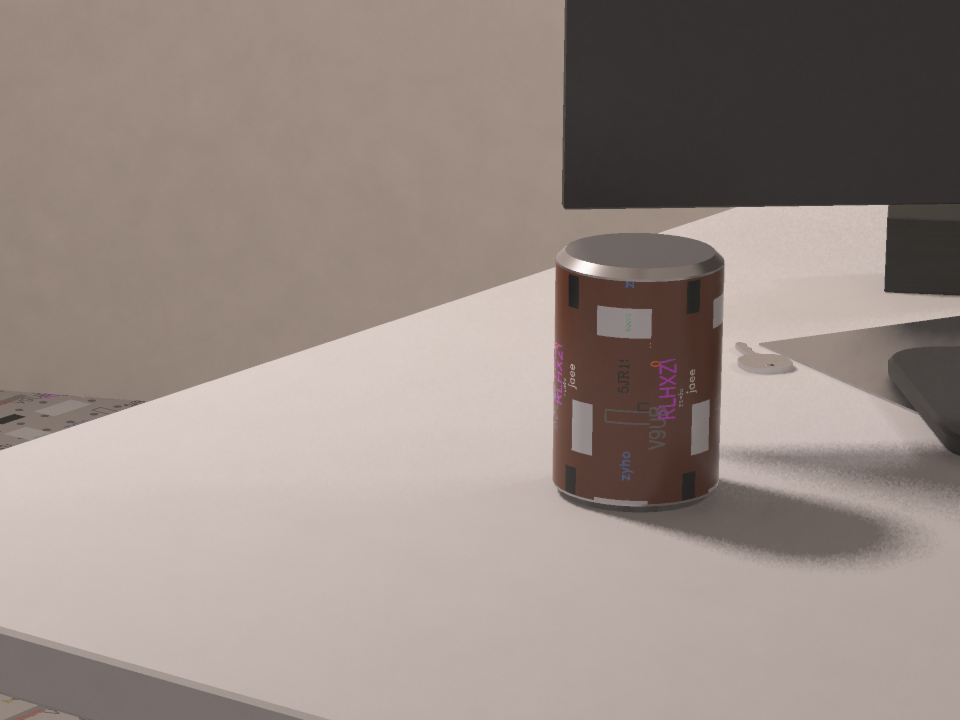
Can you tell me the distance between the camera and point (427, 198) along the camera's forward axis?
4.594 meters

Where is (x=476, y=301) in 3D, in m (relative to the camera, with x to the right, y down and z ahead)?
(-0.002, -0.031, 1.892)

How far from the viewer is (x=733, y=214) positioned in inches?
82.56

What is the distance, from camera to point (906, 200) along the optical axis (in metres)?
1.655

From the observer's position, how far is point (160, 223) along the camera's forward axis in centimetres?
469.1

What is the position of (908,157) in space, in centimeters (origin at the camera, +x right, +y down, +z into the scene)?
(20.1, -9.5, 164.9)

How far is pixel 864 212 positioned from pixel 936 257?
0.200m

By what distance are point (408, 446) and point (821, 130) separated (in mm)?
243

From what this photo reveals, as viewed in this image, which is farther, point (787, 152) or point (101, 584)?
point (787, 152)

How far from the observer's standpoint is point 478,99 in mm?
4544

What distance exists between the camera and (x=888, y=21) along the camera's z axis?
1.631 meters

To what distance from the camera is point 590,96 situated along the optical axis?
162.6 cm

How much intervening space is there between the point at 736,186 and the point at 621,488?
0.612 feet

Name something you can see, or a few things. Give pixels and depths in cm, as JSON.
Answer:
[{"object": "can", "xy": [637, 371], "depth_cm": 151.7}]

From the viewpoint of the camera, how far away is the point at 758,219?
2.085 metres

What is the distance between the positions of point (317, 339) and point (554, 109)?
458mm

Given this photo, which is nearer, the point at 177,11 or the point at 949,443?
the point at 949,443

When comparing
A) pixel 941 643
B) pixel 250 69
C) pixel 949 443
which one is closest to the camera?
pixel 941 643
